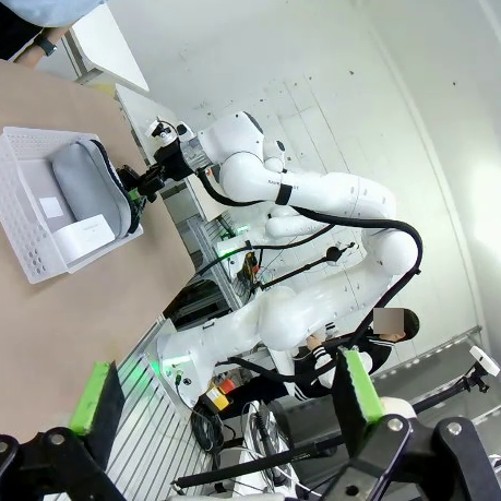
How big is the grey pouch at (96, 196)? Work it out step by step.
True size: about 18.3 cm
Edges: (69, 145), (118, 237)
Apparent size = sqrt((118 - 69)^2 + (237 - 145)^2) = 104 px
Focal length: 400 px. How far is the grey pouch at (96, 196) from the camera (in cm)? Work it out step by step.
Distance from the camera = focal length * true size / apparent size = 400 * 18.3 / 104 = 70.4 cm
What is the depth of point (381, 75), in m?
2.916
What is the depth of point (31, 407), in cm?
41.3
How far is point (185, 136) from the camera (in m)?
0.883
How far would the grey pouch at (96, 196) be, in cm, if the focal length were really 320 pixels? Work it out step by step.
Distance from the camera = focal length * true size / apparent size = 320 * 18.3 / 104 = 56.3 cm
